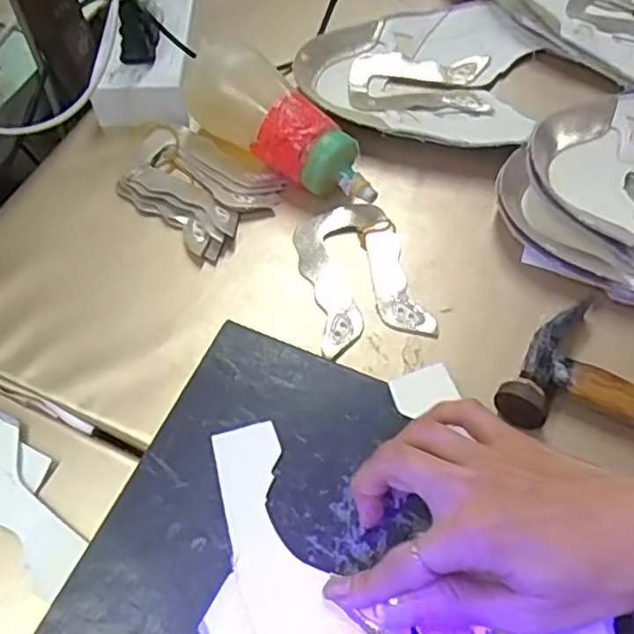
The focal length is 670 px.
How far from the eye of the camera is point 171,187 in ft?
1.539

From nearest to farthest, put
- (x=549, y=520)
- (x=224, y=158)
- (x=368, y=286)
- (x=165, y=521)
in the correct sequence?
(x=549, y=520) < (x=165, y=521) < (x=368, y=286) < (x=224, y=158)

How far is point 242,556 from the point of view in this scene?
0.327 m

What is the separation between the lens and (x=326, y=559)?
327 millimetres

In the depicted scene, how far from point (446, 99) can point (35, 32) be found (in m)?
0.309

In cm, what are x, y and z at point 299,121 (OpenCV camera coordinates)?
(-1.1, -13.0, 44.4)

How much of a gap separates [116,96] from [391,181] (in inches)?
8.30

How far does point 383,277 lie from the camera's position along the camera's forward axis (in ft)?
1.423

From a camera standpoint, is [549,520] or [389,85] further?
[389,85]

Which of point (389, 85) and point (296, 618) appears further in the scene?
point (389, 85)

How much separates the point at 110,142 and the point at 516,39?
333mm

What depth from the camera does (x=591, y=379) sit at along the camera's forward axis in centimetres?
37.5

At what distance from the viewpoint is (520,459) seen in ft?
1.007

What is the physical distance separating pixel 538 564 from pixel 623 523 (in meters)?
0.039

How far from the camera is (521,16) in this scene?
21.22 inches

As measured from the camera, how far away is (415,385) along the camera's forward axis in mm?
369

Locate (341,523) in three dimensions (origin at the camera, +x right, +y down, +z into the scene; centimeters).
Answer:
(1.2, 10.4, 33.7)

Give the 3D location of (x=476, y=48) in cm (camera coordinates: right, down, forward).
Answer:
(12.9, -21.6, 53.7)

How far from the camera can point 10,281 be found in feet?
1.440

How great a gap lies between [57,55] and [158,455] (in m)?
0.323

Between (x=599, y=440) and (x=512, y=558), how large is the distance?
5.43 inches

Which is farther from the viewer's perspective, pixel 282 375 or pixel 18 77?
pixel 18 77

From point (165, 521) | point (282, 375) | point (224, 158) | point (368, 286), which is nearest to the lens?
point (165, 521)
